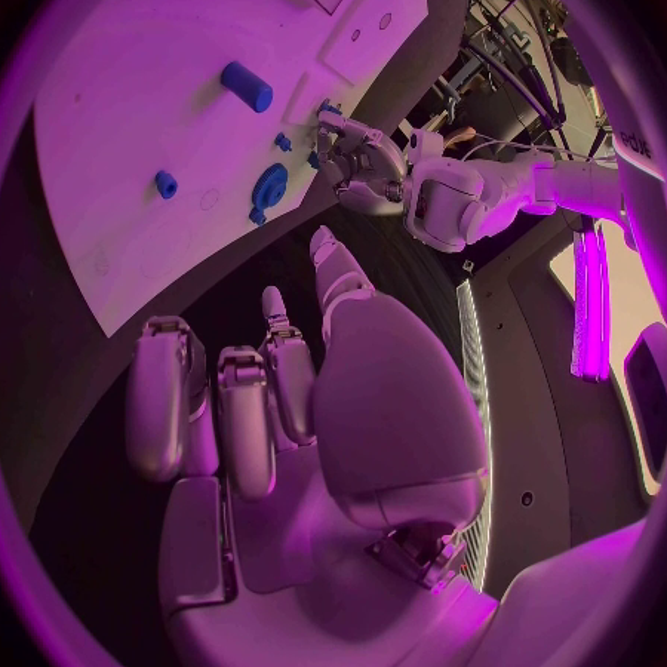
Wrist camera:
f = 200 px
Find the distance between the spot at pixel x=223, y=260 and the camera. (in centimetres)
About 30 cm from the camera.

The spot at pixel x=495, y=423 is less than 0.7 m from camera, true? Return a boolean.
False

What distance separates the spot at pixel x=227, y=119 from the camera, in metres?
About 0.11 m from the camera.

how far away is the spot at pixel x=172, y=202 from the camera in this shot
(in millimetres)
The spot at pixel x=172, y=202 sits about 126 mm away.

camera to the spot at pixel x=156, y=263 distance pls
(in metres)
I'd estimate 0.15 m.

